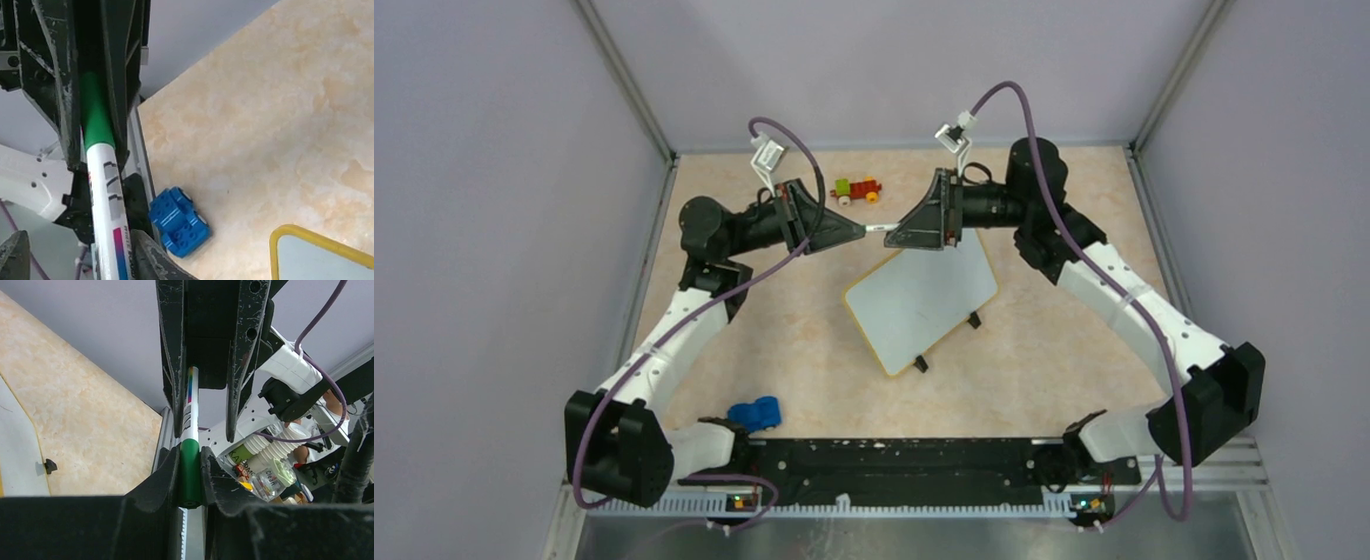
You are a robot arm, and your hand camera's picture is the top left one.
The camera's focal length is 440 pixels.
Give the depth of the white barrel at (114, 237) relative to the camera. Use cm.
12.0cm
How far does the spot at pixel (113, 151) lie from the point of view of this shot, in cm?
14.7cm
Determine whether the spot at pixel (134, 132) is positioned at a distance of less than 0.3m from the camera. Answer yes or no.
No
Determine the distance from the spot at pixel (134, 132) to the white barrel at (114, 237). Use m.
0.646m
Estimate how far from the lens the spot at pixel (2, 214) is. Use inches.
34.7in
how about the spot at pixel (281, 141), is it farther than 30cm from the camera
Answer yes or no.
Yes
